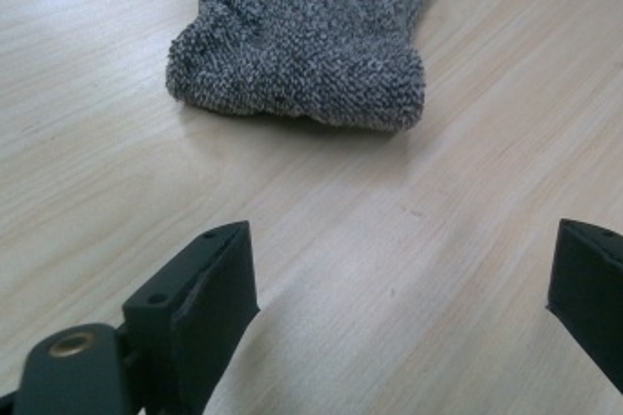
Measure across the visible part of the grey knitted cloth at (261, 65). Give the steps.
True size ≈ 9.1 cm
Endpoints: (168, 65), (421, 65)
Size in the image = 421 − 168 = 253 px
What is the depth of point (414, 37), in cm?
19.8
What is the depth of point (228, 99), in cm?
14.4
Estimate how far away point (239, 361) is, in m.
0.112
